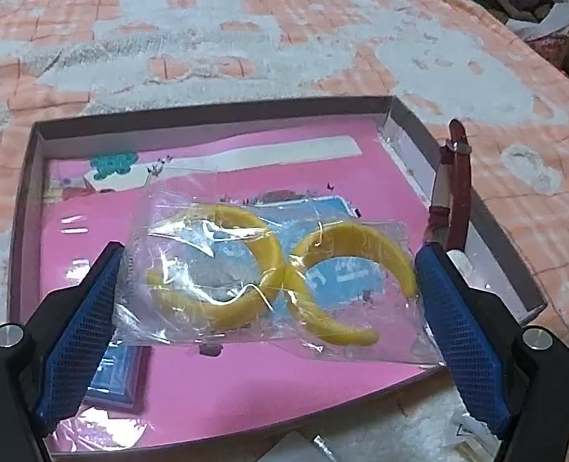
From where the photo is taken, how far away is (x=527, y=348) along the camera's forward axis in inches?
2.89

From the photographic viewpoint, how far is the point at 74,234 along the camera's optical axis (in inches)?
10.25

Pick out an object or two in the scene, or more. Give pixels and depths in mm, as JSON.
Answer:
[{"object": "shallow box", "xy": [29, 185], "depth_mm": 246}, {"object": "red watch strap", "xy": [458, 185], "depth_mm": 283}]

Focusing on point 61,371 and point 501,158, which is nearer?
point 61,371

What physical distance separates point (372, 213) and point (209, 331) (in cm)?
23.8

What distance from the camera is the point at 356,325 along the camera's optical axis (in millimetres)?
105

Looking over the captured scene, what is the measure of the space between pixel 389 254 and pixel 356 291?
14 millimetres

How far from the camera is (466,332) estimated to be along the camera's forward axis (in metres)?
0.085

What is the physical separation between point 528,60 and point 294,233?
2.035 feet

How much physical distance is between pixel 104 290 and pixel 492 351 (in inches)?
3.37

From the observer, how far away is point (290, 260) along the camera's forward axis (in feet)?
0.346

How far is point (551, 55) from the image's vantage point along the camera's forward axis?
50.24 inches

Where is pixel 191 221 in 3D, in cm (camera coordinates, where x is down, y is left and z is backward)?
(-0.2, 2.4, -11.2)

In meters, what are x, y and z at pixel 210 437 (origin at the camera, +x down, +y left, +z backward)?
(0.092, 0.031, -0.173)

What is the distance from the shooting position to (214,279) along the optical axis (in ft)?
0.337

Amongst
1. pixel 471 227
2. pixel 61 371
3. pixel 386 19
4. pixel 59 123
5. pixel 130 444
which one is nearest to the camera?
pixel 61 371

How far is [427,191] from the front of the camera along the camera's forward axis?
340mm

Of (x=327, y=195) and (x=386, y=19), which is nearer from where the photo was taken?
(x=327, y=195)
